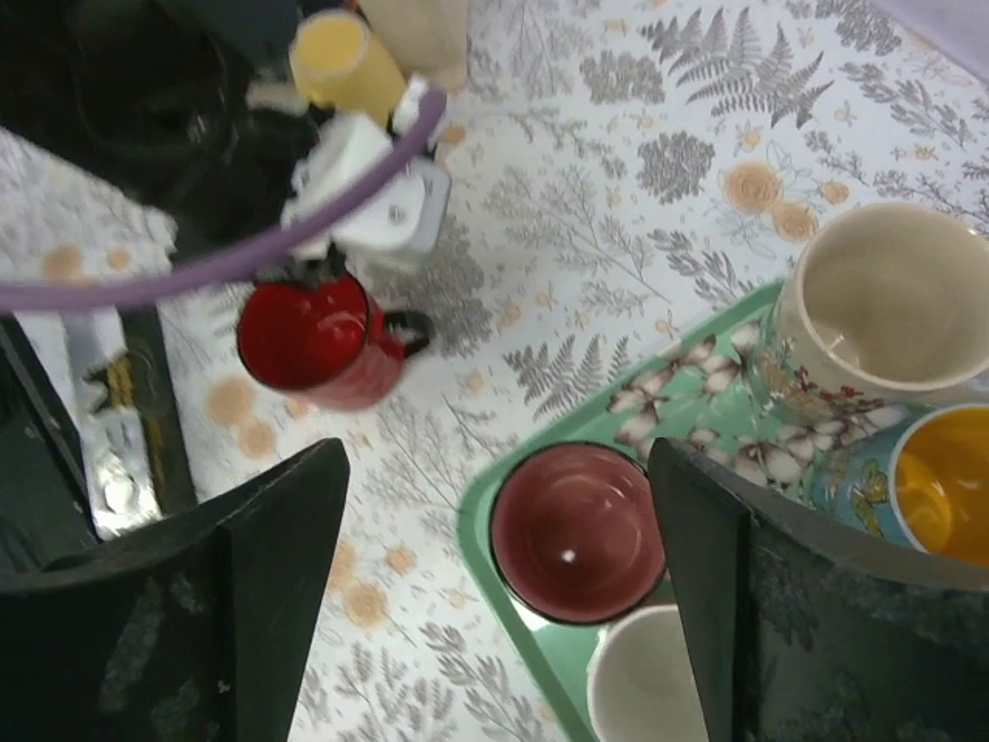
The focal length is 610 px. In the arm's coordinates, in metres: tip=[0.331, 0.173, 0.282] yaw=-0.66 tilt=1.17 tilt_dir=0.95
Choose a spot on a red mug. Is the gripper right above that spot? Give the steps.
Red mug: at (325, 347)
Where the gripper would land: (544, 521)
Gap right in the image ≈ -0.158 m
Gap up in the image ≈ 0.129 m
Image right, in the arm's axes = (cos(yaw), sin(yaw)) = (cos(-0.66), sin(-0.66)) = (0.790, -0.613)
Image up, in the arm's axes = (-sin(yaw), cos(yaw)) = (0.613, 0.790)
Move = gap right × image right + gap up × image up = -0.158 × (0.790, -0.613) + 0.129 × (0.613, 0.790) = (-0.046, 0.199) m
Target = tip + move = (0.331, 0.173) + (-0.046, 0.199) = (0.285, 0.372) m
Length of the move = √((-0.046)² + 0.199²) = 0.204 m
Lined up (within 0.02 m)? 0.204 ≥ 0.02, so no
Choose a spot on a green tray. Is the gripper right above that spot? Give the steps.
Green tray: at (685, 393)
Where the gripper would land: (544, 521)
Gap right in the image ≈ 0.098 m
Gap up in the image ≈ 0.084 m
Image right, in the arm's axes = (cos(yaw), sin(yaw)) = (cos(-0.66), sin(-0.66)) = (0.790, -0.613)
Image up, in the arm's axes = (-sin(yaw), cos(yaw)) = (0.613, 0.790)
Move = gap right × image right + gap up × image up = 0.098 × (0.790, -0.613) + 0.084 × (0.613, 0.790) = (0.129, 0.006) m
Target = tip + move = (0.331, 0.173) + (0.129, 0.006) = (0.460, 0.179) m
Length of the move = √(0.129² + 0.006²) = 0.129 m
Lined up (within 0.02 m)? 0.129 ≥ 0.02, so no
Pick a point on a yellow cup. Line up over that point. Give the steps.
Yellow cup: at (342, 65)
Where the gripper would land: (544, 521)
Gap right in the image ≈ -0.121 m
Gap up in the image ≈ 0.293 m
Image right, in the arm's axes = (cos(yaw), sin(yaw)) = (cos(-0.66), sin(-0.66)) = (0.790, -0.613)
Image up, in the arm's axes = (-sin(yaw), cos(yaw)) = (0.613, 0.790)
Move = gap right × image right + gap up × image up = -0.121 × (0.790, -0.613) + 0.293 × (0.613, 0.790) = (0.084, 0.306) m
Target = tip + move = (0.331, 0.173) + (0.084, 0.306) = (0.415, 0.479) m
Length of the move = √(0.084² + 0.306²) = 0.317 m
Lined up already (within 0.02 m)? 0.317 ≥ 0.02, so no
